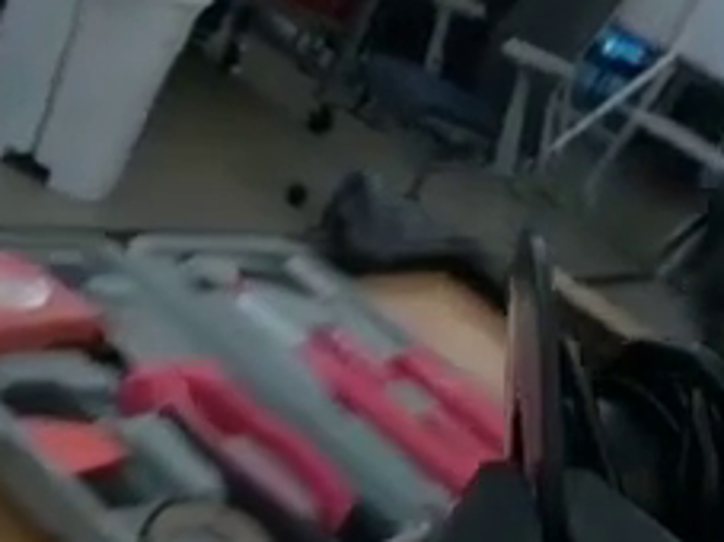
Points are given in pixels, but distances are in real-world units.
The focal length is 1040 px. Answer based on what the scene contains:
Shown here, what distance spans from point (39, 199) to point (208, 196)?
642 millimetres

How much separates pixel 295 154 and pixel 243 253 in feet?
11.314

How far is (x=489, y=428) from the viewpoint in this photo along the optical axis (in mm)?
471

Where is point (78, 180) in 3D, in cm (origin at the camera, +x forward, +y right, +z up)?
(270.3, -70.9, 22.5)

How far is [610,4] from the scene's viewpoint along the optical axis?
3.230m

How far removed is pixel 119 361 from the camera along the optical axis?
1.284 feet

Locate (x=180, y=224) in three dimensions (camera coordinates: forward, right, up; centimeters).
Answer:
(283.8, -47.9, 12.0)

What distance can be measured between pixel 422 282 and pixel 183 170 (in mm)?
2647

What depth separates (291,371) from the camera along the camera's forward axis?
437mm

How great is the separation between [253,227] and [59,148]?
0.615 m

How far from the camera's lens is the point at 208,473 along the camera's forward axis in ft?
1.129

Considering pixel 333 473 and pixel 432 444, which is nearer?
pixel 333 473

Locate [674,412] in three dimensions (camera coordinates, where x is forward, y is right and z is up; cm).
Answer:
(14.0, 4.4, -2.0)

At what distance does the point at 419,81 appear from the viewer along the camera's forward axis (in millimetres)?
3325

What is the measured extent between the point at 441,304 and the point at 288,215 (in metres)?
2.649

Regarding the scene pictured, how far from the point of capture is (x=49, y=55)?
260.0 centimetres

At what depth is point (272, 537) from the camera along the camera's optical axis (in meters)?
0.332

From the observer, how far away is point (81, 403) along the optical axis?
36.4 centimetres
